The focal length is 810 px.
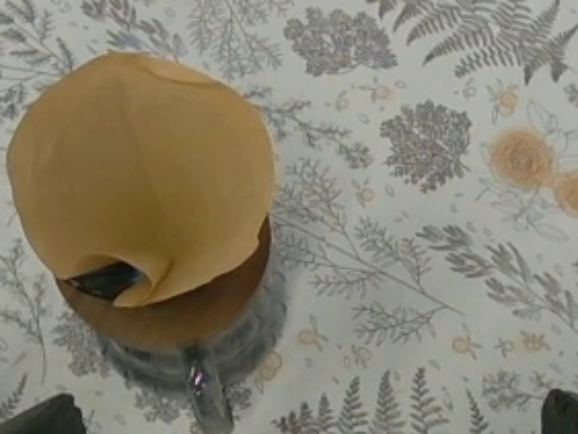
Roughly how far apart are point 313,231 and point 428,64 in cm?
13.9

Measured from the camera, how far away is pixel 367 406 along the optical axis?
17.42 inches

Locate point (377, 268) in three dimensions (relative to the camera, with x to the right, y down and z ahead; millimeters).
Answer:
(53, 31, 475)

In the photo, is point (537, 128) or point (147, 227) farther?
point (537, 128)

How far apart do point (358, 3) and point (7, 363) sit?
0.319 meters

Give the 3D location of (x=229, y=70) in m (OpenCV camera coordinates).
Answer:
(-0.037, -0.091, 0.530)

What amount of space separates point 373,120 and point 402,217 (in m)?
0.068

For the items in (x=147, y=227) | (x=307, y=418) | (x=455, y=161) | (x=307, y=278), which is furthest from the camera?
(x=455, y=161)

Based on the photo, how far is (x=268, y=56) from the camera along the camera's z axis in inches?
21.02

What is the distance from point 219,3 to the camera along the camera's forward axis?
551 millimetres

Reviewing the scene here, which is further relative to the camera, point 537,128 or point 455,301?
point 537,128

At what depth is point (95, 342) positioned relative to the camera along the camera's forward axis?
457 millimetres

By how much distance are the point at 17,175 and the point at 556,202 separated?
1.063 ft

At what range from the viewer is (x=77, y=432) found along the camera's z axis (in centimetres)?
14.1

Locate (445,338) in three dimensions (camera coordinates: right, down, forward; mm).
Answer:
(90, 70, 458)

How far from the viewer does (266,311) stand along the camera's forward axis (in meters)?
0.465

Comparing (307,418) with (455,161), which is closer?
(307,418)

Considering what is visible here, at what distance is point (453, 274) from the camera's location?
0.474 meters

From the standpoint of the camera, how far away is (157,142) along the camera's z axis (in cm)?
33.9

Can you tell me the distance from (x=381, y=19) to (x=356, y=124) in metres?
0.080

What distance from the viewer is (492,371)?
45.0 cm

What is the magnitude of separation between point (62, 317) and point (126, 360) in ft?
0.232

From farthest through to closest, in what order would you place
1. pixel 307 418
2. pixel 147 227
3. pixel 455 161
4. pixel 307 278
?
pixel 455 161 → pixel 307 278 → pixel 307 418 → pixel 147 227
